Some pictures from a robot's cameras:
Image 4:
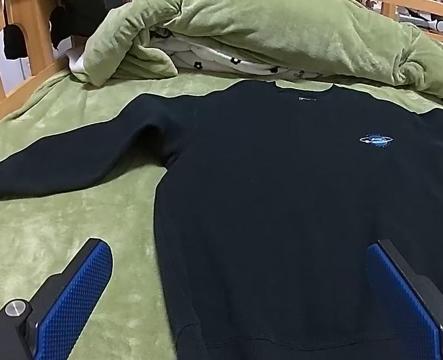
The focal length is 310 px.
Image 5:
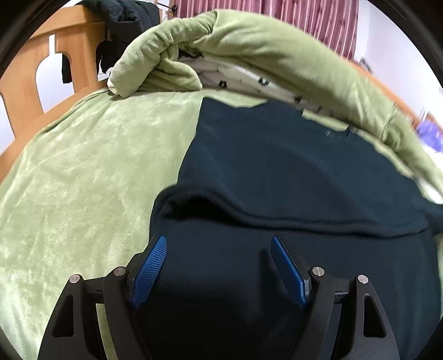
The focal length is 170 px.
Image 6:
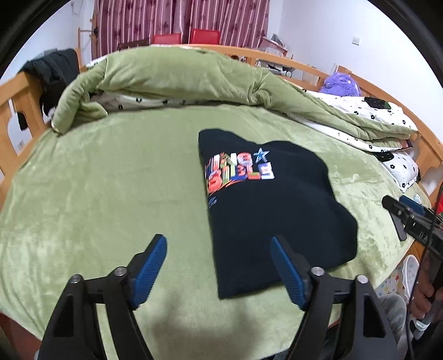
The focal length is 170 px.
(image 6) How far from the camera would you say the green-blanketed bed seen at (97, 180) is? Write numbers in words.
three hundred twenty-two millimetres

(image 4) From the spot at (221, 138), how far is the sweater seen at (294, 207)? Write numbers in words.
one hundred ninety-four millimetres

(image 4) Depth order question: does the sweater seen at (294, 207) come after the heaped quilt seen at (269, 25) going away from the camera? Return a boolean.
false

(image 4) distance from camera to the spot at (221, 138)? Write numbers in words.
five hundred thirty-seven millimetres

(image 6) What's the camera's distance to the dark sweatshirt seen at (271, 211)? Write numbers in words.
two hundred forty-nine millimetres

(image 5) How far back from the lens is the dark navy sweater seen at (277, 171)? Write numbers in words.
one hundred seventy-five millimetres

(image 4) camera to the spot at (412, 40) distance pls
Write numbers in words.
seven hundred sixteen millimetres

